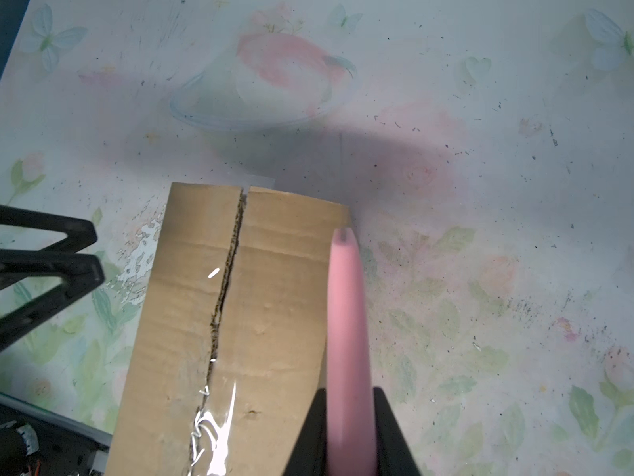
quick q: point (450, 48) farther from cam than the pink knife at (346, 313)?
1) No
2) Yes

2)

How far away does point (277, 221) sit from the point where this was shot?
1) 0.18m
2) 0.81m
3) 0.38m

1)

Where along the depth axis is point (471, 248), counting from the camera?
1) 0.65m
2) 1.33m
3) 0.31m
4) 0.15m

3)

Estimate the camera's range to point (35, 385).
1) 0.79m
2) 0.40m

2)

which is deeper point (139, 145) or point (447, 26)
1) point (447, 26)
2) point (139, 145)

2)

What depth would a depth sensor at the camera report for point (571, 36)?
1) 0.33m
2) 0.09m
3) 0.21m
4) 0.13m

1)

